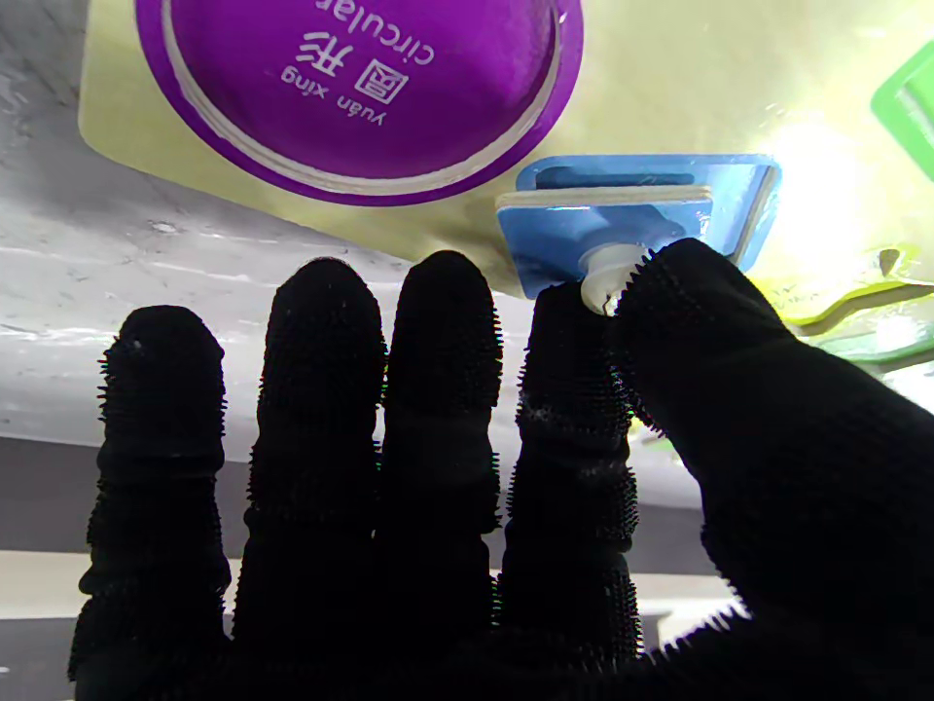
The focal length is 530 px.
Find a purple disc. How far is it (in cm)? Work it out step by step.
Location: (374, 100)
Endpoints: (169, 102), (565, 102)
Apparent size = 565 - 169 = 396 px
True size ≈ 5.0 cm
Distance from the camera = focal length * true size / apparent size = 530 * 5.0 / 396 = 6.7 cm
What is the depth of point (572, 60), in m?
0.062
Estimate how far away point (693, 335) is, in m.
0.069
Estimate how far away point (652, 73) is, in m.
0.064
